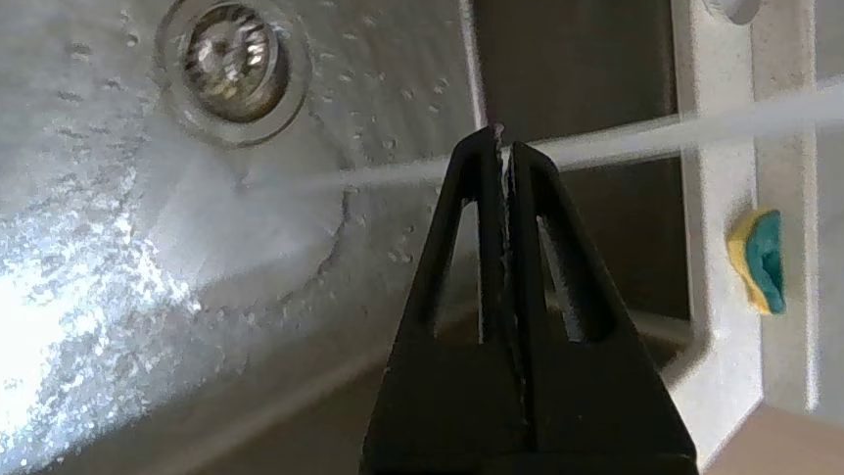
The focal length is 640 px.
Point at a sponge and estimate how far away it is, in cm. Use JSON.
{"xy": [763, 261], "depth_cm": 54.7}
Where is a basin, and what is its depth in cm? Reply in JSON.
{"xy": [3, 114], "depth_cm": 35.5}
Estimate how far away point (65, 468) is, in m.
0.387
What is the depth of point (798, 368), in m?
0.579
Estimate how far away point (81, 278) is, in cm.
38.7
